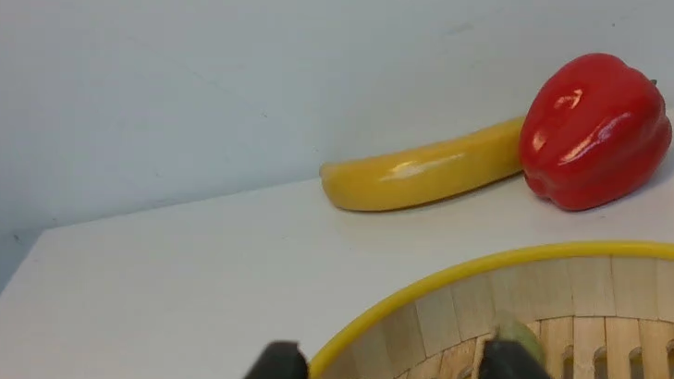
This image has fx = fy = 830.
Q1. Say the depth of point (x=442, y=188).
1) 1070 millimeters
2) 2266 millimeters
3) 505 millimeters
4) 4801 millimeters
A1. 3) 505 millimeters

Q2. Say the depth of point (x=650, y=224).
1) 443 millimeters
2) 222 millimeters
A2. 1) 443 millimeters

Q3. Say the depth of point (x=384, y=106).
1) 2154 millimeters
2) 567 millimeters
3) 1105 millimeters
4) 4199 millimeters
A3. 2) 567 millimeters

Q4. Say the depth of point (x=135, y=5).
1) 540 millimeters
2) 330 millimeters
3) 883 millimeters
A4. 1) 540 millimeters

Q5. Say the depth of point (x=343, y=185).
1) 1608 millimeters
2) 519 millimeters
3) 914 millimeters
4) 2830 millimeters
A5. 2) 519 millimeters

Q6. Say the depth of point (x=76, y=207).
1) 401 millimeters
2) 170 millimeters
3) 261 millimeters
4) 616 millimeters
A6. 4) 616 millimeters

